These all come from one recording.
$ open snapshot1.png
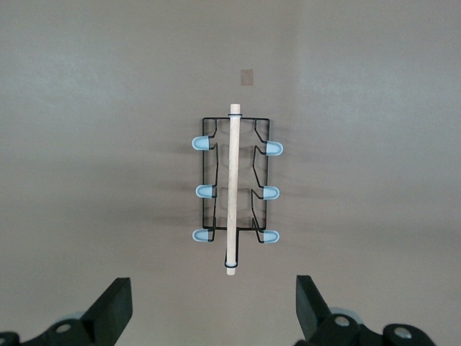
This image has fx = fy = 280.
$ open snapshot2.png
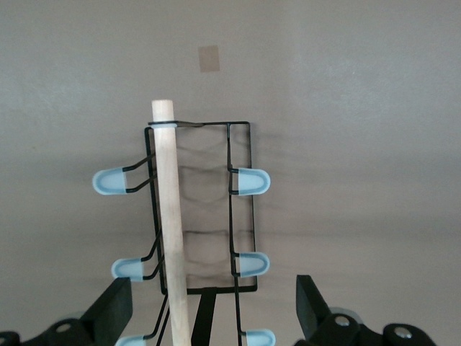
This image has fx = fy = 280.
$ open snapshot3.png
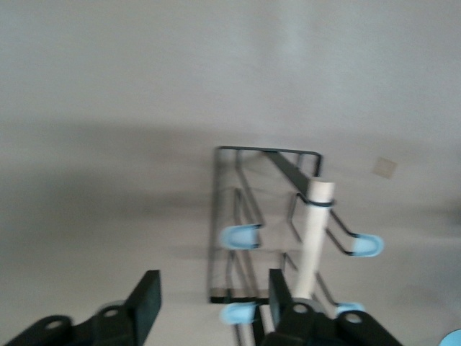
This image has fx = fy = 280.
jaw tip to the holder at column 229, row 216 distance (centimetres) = 21.4
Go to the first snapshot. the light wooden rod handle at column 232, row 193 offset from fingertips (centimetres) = 0.9 right; 1.5 up; 24.8 forward
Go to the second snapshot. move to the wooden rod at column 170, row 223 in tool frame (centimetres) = 3.2 left; 2.7 up; 2.9 forward
